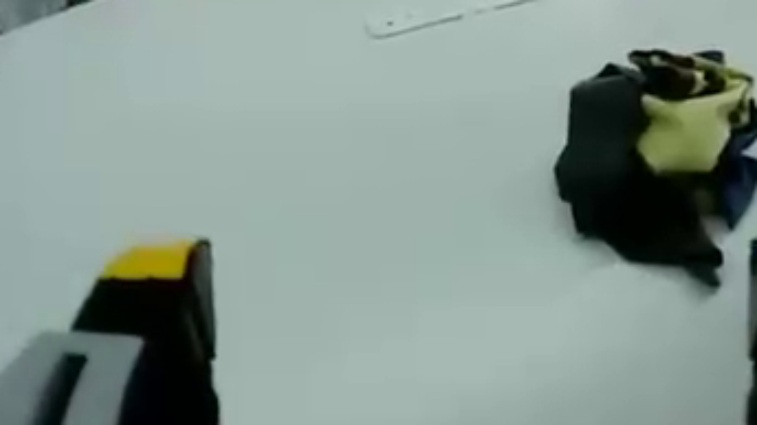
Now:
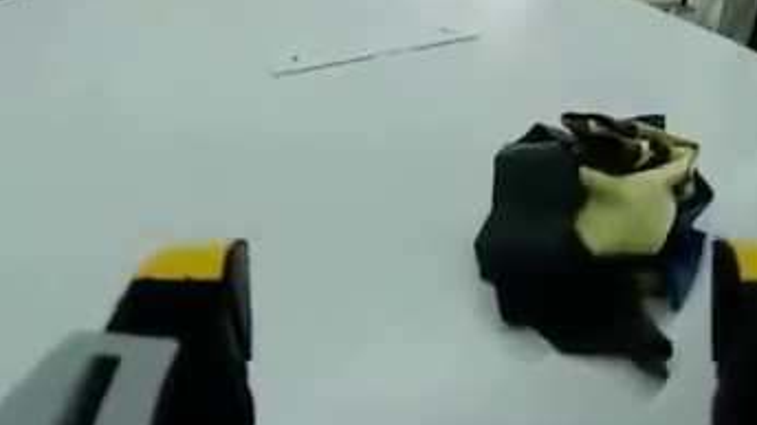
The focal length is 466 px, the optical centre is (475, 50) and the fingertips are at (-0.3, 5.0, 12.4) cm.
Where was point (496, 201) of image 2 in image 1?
[571, 130]
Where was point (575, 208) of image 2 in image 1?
[638, 132]
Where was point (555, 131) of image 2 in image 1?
[623, 68]
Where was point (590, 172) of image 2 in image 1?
[651, 100]
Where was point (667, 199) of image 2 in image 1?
[721, 123]
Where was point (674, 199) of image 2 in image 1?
[728, 125]
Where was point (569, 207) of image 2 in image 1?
[633, 131]
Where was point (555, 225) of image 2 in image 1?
[621, 148]
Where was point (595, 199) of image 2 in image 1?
[655, 123]
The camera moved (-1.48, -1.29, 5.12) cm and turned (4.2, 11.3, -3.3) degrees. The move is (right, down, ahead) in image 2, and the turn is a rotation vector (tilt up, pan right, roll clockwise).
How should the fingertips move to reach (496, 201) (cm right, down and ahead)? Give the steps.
Match in image 1: (571, 130)
Lens distortion: too large to triangulate
Estimated depth ≈ 30.5 cm
Right of the camera ≈ 1.4 cm
Down from the camera ≈ 10.3 cm
Offset = (right, down, depth) - fingertips = (1.4, 10.3, 30.5) - (-0.3, 5.0, 12.4) = (1.7, 5.3, 18.1) cm
Between the fingers? no
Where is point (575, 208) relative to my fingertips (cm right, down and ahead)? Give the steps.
Match in image 1: (638, 132)
Lens distortion: too large to triangulate
Estimated depth ≈ 27.9 cm
Right of the camera ≈ 6.4 cm
Down from the camera ≈ 10.0 cm
Offset = (right, down, depth) - fingertips = (6.4, 10.0, 27.9) - (-0.3, 5.0, 12.4) = (6.7, 5.0, 15.5) cm
Between the fingers? no
